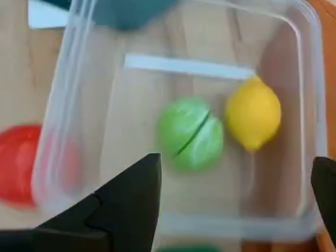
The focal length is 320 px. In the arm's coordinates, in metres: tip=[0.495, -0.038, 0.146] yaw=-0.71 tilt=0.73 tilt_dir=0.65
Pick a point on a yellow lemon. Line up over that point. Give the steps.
Yellow lemon: pixel (253, 113)
Where the gripper would land: (185, 202)
Error right in the picture: about 0.043 m
Error up in the picture: about 0.059 m
Picture right, in the arm's axes = (cos(yaw), sin(yaw)) = (cos(-0.71), sin(-0.71)) = (0.758, -0.652)
Picture up, in the arm's axes = (-sin(yaw), cos(yaw)) = (0.652, 0.758)
Move = error right * picture right + error up * picture up = 0.043 * (0.758, -0.652) + 0.059 * (0.652, 0.758) = (0.071, 0.017) m
Target = tip + move = (0.495, -0.038) + (0.071, 0.017) = (0.566, -0.021) m
Length of the move = sqrt(0.071^2 + 0.017^2) = 0.073 m
Already lined up (within 0.02 m)? 0.073 >= 0.02, so no
